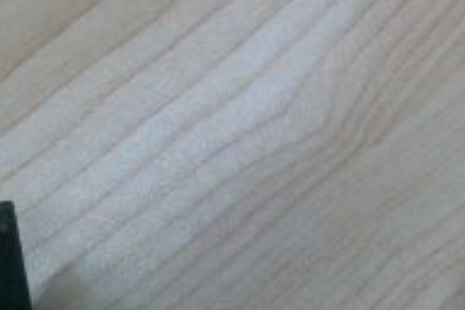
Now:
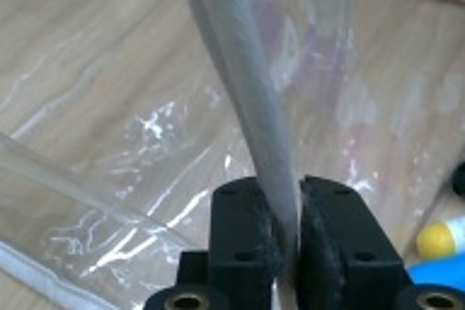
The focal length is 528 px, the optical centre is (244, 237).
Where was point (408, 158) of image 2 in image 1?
out of view
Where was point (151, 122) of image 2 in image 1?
out of view
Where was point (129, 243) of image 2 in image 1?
out of view
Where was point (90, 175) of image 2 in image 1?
out of view
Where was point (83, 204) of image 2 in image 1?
out of view
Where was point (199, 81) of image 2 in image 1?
out of view
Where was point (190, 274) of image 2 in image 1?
on the gripper
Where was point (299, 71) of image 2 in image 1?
out of view
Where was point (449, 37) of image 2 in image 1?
out of view
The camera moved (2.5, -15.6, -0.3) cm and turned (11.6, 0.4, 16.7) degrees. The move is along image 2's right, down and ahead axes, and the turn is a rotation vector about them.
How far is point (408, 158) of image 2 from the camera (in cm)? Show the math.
Match in image 1: out of view, so can't triangulate
Depth by eye ≈ 22.6 cm
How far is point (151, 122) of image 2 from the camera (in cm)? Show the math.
Match in image 1: out of view, so can't triangulate
Depth by eye ≈ 25.8 cm
